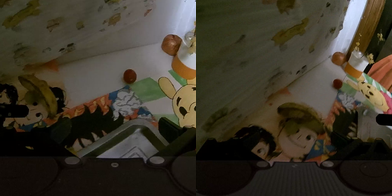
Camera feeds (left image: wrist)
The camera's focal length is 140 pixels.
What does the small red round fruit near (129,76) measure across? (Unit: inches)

1.2 inches

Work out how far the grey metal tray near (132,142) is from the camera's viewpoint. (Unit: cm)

24.0 centimeters

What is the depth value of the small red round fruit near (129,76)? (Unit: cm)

31.5 centimeters

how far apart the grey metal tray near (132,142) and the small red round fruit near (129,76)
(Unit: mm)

142 millimeters

